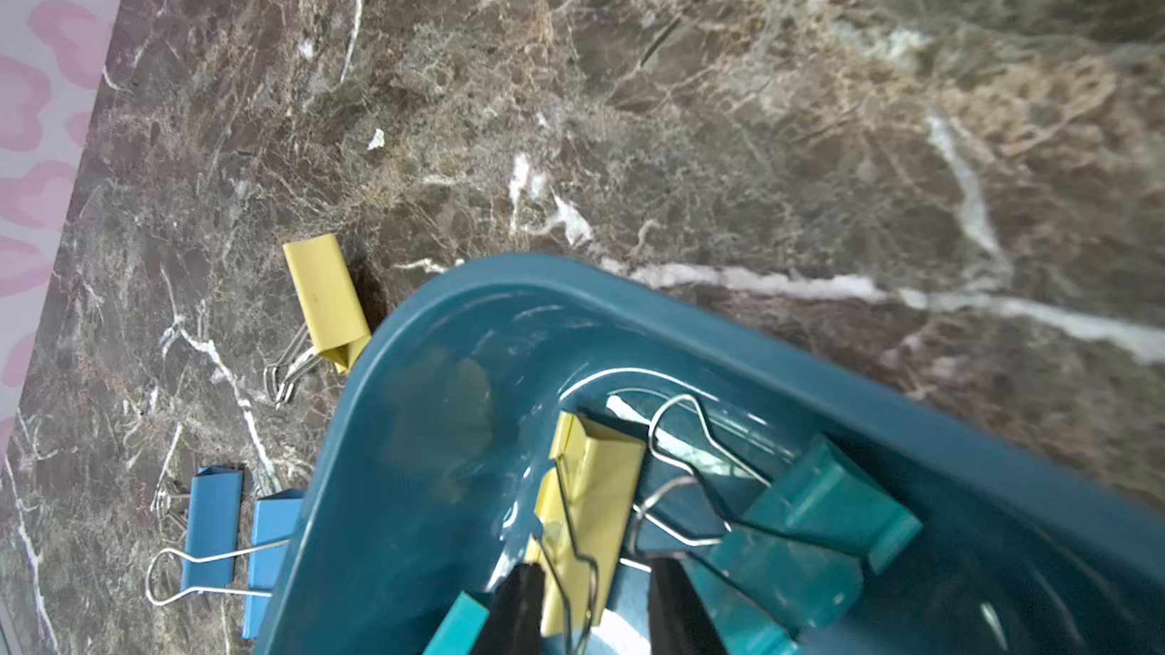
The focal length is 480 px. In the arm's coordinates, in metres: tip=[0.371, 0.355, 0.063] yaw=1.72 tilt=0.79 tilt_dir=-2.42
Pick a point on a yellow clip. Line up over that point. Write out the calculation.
Yellow clip: pixel (333, 314)
Spot straight below the gripper: (665, 541)
Error right in the image ≈ -0.129 m
Error up in the image ≈ 0.067 m
Image right, in the arm's axes = (cos(yaw), sin(yaw)) = (cos(1.72), sin(1.72)) = (-0.149, 0.989)
Image up, in the arm's axes = (-sin(yaw), cos(yaw)) = (-0.989, -0.149)
Move = error right × image right + error up × image up = -0.129 × (-0.149, 0.989) + 0.067 × (-0.989, -0.149) = (-0.047, -0.138) m
New position = tip + move = (0.371, 0.355) + (-0.047, -0.138) = (0.324, 0.217) m
Distance to move = √((-0.047)² + (-0.138)²) = 0.146 m
Already lined up (within 0.02 m)? 0.146 ≥ 0.02, so no
